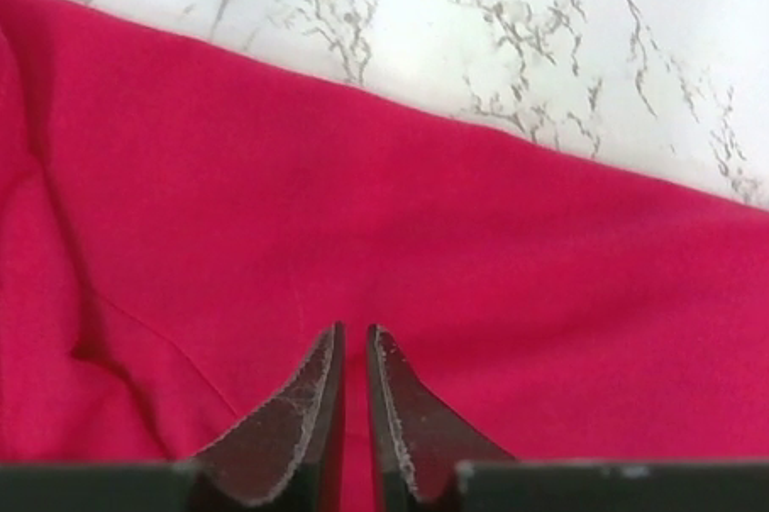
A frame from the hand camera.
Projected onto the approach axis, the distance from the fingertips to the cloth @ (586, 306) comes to 1.3 inches.
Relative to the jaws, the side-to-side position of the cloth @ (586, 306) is 2.7 inches to the right.
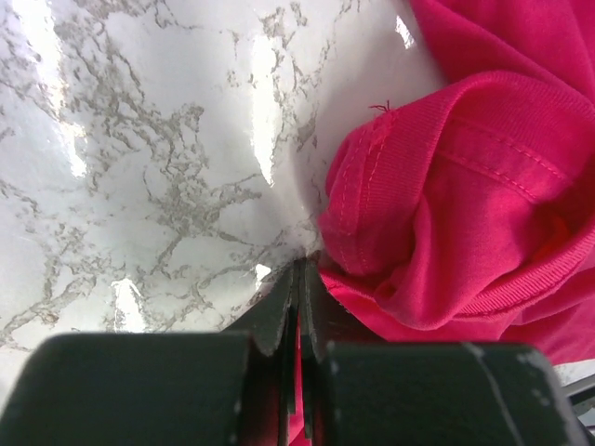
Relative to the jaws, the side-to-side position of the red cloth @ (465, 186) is 1.9 inches to the right.
